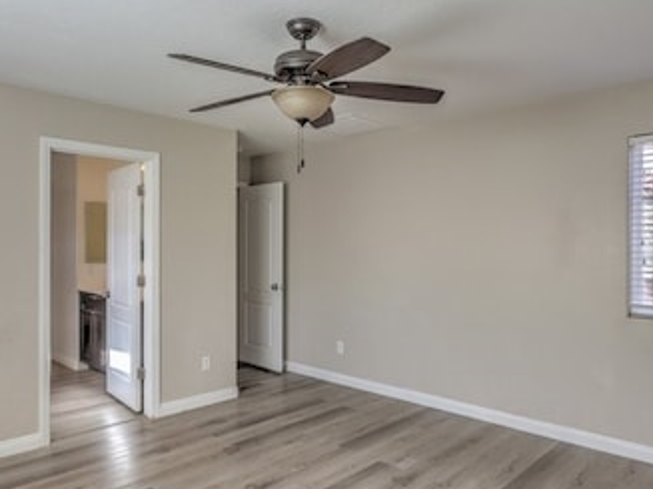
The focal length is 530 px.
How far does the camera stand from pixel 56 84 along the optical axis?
11.5ft

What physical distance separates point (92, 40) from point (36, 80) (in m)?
0.92

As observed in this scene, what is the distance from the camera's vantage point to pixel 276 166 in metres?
6.04

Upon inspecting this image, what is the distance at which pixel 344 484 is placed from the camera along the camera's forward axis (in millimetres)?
3120

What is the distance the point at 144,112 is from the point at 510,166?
2.94m

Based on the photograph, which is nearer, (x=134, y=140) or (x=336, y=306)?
(x=134, y=140)

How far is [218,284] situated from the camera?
4812mm

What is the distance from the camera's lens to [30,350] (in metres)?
3.59

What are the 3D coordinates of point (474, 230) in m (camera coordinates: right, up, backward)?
(1.20, 0.11, -4.39)

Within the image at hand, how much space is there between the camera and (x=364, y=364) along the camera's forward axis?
5.17m

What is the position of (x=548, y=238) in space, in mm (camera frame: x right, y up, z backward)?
(1633, 36, -3990)

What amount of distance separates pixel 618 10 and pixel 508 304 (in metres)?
2.28

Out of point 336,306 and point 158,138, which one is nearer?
point 158,138

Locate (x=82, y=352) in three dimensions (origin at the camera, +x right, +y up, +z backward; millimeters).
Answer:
(-2827, -1253, -5899)

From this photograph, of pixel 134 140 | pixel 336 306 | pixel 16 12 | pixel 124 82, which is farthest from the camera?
pixel 336 306

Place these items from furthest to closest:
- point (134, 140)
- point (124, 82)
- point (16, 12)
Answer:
point (134, 140)
point (124, 82)
point (16, 12)

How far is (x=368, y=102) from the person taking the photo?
4006mm

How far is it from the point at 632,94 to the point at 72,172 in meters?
5.53

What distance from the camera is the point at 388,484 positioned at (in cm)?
314

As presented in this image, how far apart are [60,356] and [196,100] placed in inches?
155

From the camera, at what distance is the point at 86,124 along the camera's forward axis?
153 inches

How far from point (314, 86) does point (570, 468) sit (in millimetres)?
2878
